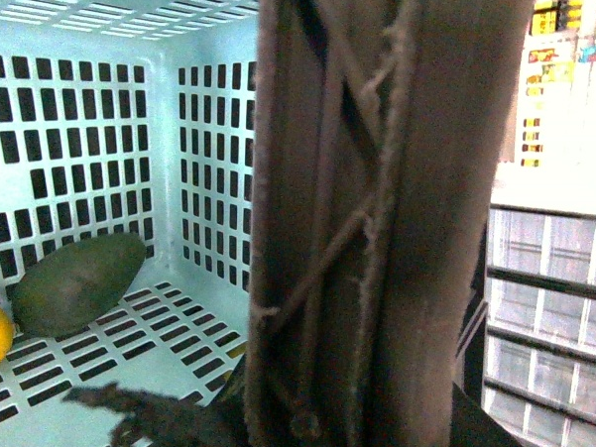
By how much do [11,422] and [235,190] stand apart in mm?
199

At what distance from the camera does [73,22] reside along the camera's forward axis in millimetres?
236

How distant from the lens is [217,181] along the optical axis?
1.015 ft

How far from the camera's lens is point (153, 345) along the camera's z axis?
0.288m

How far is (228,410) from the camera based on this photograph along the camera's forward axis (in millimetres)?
75

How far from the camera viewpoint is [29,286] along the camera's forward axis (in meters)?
0.285

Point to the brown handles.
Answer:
[372,221]

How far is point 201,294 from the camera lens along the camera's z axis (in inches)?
13.51

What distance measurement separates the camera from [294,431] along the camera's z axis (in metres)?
0.073

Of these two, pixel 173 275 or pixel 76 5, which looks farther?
pixel 173 275

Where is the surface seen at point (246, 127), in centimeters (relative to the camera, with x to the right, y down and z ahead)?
(-3.6, -6.7, 27.7)

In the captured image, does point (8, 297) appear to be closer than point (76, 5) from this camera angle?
No

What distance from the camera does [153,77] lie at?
308 mm

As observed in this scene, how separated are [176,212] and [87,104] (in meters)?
0.109

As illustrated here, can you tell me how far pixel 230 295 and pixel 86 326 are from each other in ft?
0.366

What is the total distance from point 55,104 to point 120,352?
0.181 m

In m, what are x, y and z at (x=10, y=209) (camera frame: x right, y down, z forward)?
(-0.204, -0.010, 0.275)
